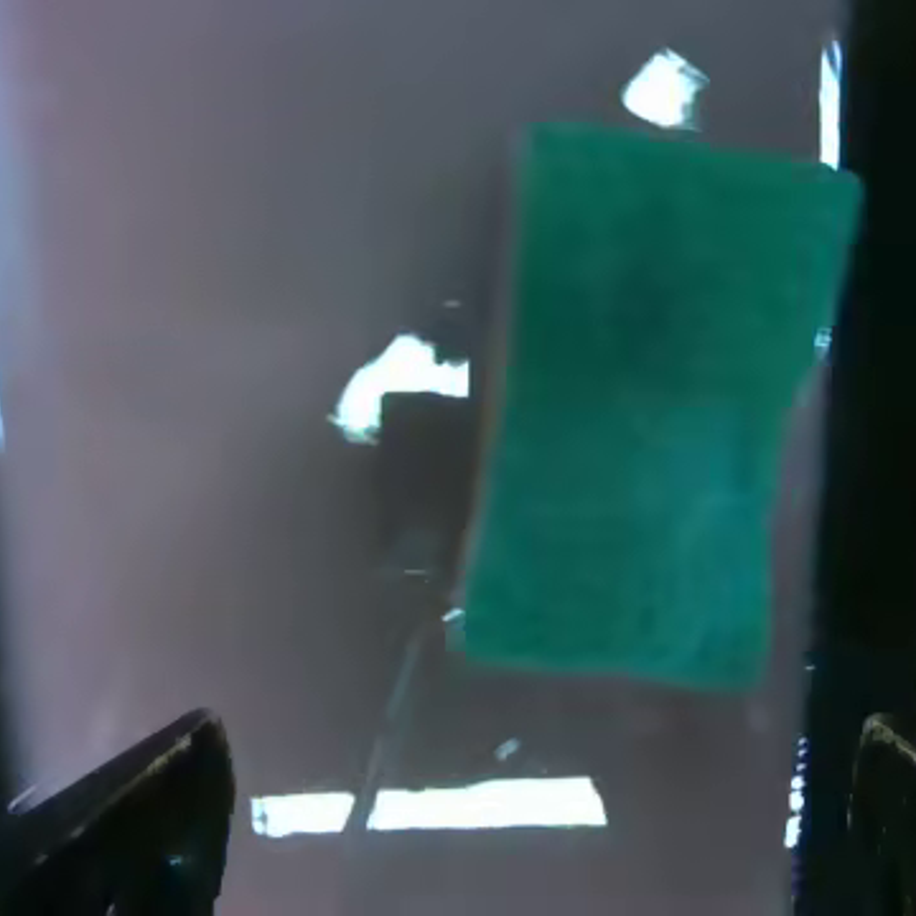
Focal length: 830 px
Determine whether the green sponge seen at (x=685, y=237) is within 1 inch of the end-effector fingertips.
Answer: no
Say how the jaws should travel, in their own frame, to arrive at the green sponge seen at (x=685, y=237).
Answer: right by 2.3 cm; up by 4.8 cm; forward by 6.2 cm
